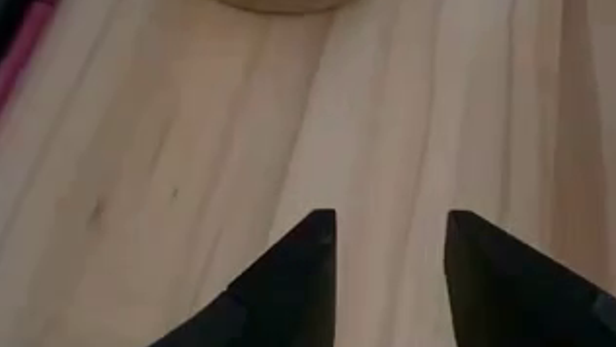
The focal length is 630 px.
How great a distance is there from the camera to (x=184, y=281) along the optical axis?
0.247 metres

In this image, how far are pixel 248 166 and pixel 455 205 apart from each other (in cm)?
9.0

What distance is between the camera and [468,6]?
318 millimetres

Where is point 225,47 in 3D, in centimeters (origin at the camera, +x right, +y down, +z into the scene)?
(-3.8, -5.8, 29.1)

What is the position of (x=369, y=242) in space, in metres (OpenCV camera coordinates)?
(0.025, 0.028, 0.261)

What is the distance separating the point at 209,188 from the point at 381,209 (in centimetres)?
7.2

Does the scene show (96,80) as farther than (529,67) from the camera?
No

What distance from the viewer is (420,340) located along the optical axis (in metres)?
0.248

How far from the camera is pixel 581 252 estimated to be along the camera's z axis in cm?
27.0

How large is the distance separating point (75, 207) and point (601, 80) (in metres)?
0.253

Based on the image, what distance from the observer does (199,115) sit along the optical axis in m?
0.276

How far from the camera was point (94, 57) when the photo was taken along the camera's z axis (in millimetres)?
281

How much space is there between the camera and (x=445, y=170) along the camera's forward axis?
279 mm

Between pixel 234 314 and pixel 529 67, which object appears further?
pixel 529 67

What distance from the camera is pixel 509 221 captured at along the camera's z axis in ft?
0.893

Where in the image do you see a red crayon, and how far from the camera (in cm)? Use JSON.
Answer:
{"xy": [6, 63], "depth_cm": 26.6}

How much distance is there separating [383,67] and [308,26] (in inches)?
1.61

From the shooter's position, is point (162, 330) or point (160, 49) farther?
point (160, 49)
